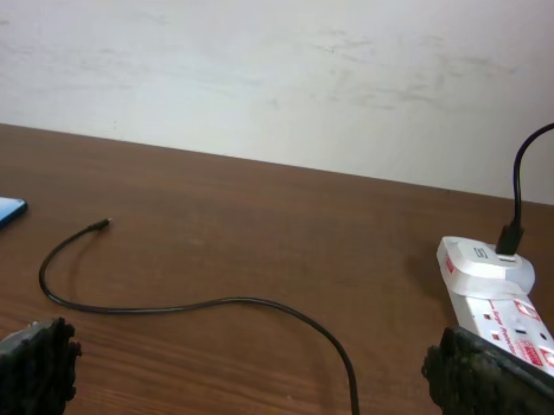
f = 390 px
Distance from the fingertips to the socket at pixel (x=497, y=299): 12.8 inches.
